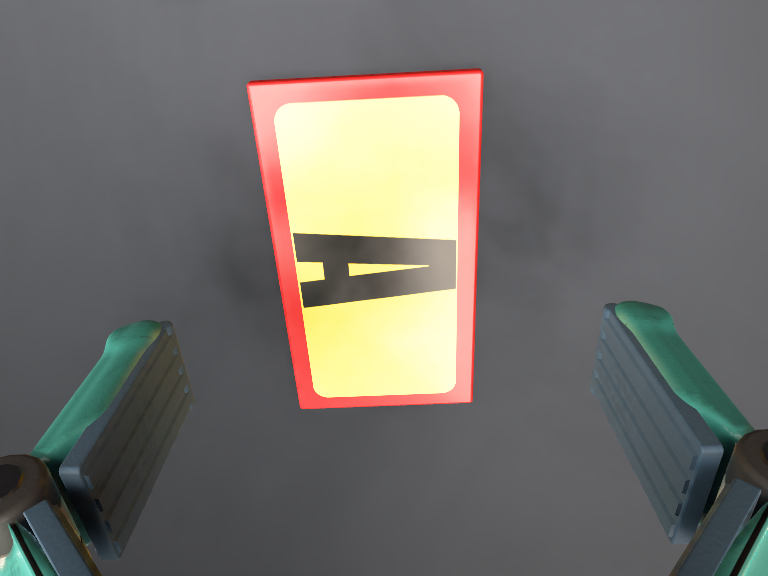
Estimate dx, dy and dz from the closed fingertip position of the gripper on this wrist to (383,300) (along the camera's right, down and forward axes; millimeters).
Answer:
(-1, -12, 26)

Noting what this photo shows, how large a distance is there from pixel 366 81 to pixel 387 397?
0.10m

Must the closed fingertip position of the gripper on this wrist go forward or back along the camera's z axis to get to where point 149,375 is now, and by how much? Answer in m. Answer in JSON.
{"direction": "back", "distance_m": 0.019}

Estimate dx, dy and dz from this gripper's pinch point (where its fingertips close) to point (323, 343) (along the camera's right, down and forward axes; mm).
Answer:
(-19, 1, 34)

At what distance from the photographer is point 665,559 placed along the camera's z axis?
0.23 meters

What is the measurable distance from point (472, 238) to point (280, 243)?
0.05m

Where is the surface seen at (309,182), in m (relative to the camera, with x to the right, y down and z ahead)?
(-0.019, -0.027, 0.144)

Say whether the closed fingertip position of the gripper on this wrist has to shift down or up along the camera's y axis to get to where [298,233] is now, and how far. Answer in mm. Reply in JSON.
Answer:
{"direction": "up", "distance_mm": 30}

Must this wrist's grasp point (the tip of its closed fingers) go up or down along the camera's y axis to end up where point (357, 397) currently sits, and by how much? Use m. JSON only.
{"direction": "down", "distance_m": 0.019}

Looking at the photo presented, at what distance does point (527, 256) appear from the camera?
15.9 cm

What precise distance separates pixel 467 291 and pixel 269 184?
0.06 metres

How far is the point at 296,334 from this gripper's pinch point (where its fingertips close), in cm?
4.2

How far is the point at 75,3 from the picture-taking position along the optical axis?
128 millimetres

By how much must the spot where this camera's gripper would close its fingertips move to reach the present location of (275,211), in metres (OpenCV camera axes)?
(-0.029, -0.035, 0.013)

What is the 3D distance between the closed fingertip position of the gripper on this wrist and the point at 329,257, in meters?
0.03

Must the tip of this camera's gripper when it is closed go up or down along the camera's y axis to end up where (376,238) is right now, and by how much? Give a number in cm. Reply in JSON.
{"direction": "up", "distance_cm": 2.8}

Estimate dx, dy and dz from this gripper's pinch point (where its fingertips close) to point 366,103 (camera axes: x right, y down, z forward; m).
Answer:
(-0.005, -0.059, -0.001)

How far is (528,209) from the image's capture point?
0.15 meters

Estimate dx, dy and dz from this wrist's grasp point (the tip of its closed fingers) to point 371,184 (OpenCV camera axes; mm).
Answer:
(-4, -41, 9)

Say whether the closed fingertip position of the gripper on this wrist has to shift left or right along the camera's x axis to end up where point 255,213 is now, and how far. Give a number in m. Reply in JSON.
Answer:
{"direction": "left", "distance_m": 0.035}
